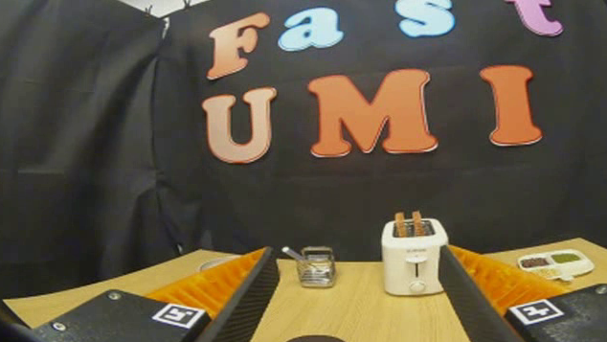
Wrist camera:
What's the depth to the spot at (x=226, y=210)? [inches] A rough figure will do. approximately 48 in
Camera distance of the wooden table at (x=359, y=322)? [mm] approximately 535 mm
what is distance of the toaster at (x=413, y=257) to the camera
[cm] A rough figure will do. approximately 55 cm
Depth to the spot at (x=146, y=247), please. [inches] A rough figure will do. approximately 50 in
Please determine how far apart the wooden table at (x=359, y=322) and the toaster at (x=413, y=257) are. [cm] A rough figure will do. approximately 18 cm
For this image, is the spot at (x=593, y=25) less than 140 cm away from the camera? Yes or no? yes
